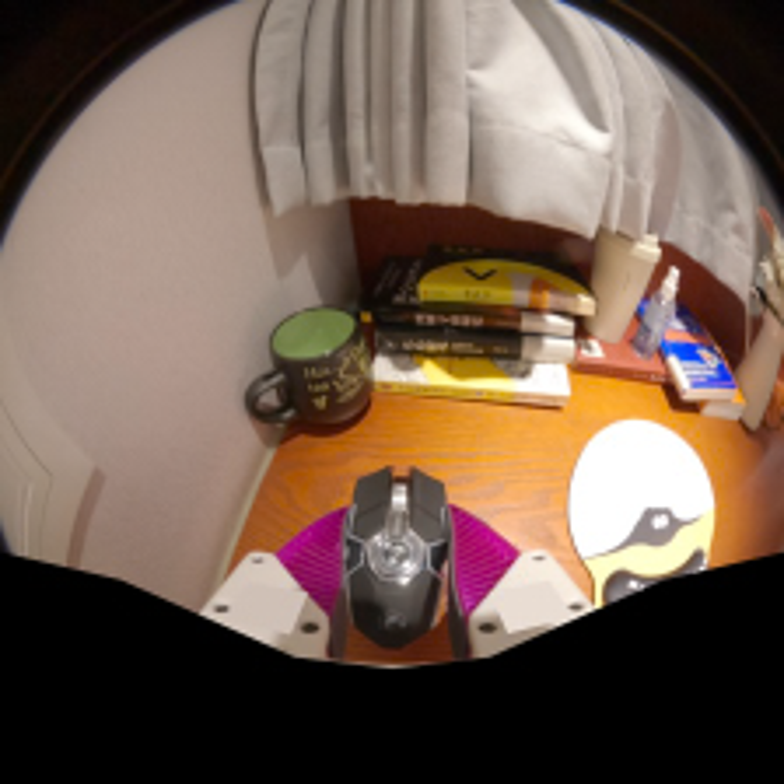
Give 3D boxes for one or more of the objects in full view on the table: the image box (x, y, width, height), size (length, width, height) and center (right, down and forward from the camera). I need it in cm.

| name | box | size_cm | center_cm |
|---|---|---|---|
| black mug | [245, 308, 126, 116] | [11.4, 7.8, 10.1] | [-7.6, -1.0, 28.9] |

